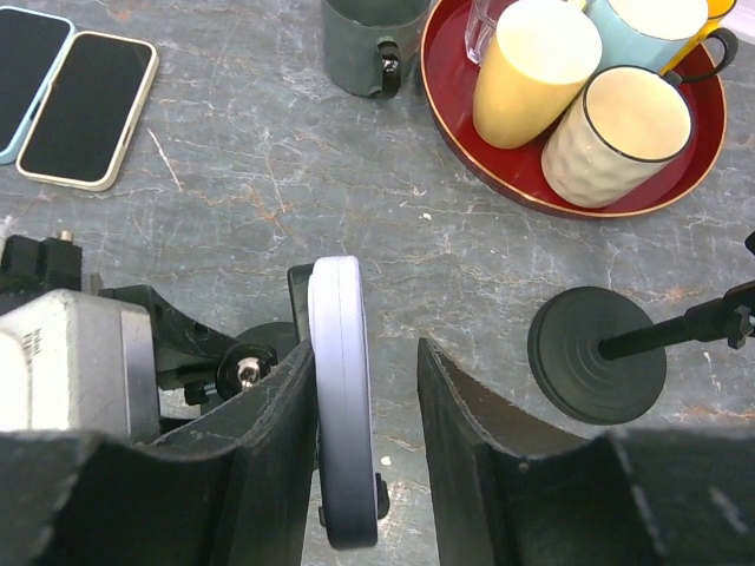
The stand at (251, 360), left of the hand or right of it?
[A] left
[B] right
A
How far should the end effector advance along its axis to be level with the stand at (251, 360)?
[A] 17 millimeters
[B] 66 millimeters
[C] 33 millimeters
C
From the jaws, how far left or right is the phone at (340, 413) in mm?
7 millimeters left
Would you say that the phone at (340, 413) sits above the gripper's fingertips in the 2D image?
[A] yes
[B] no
B
